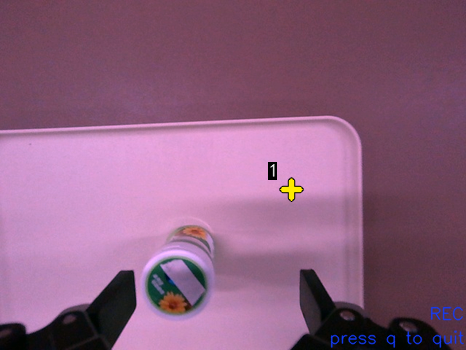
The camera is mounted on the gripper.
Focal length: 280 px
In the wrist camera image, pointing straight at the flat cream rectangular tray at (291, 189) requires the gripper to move up.
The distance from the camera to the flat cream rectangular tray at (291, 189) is 29.3 cm.
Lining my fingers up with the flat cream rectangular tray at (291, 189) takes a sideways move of 6.7 cm right.
